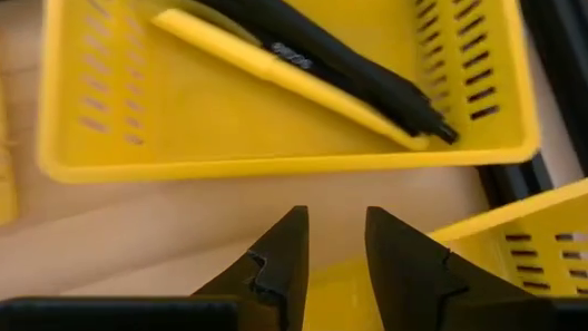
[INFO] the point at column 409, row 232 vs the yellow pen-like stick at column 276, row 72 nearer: the point at column 409, row 232
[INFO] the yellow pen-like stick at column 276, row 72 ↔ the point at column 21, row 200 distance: 122 millimetres
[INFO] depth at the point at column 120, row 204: 162 millimetres
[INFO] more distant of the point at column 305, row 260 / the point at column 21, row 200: the point at column 21, row 200
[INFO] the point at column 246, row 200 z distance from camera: 164 millimetres
